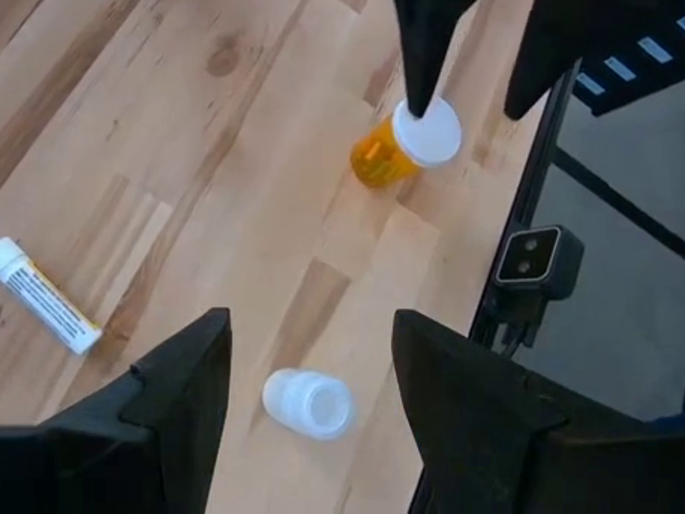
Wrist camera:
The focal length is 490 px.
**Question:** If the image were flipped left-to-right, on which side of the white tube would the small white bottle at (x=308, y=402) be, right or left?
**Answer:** left

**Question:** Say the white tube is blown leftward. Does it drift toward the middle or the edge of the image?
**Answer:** the edge

